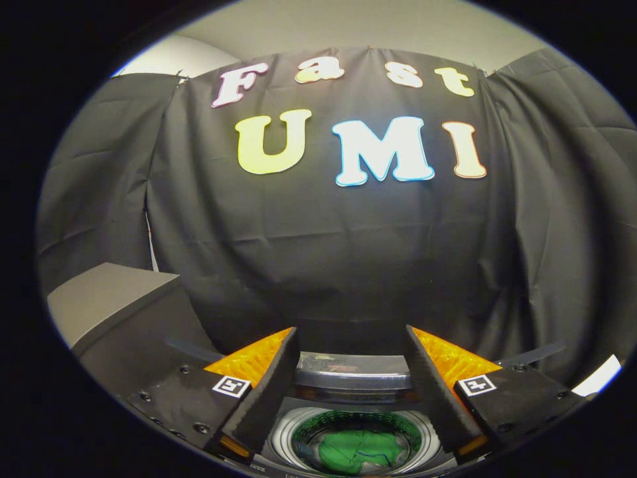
Input: The spot at x=509, y=347: less than 10 in from camera? Reply YES or NO.
Output: NO
Input: The spot at x=413, y=178: less than 40 in from camera? Reply YES or NO.
Output: YES
Input: The spot at x=394, y=111: less than 46 in from camera? Reply YES or NO.
Output: YES
Input: The spot at x=344, y=350: less than 20 in from camera? Reply YES or NO.
Output: NO
Input: The spot at x=405, y=218: less than 34 in from camera? Reply YES or NO.
Output: YES
Input: The spot at x=301, y=169: less than 19 in from camera? Reply YES or NO.
Output: NO
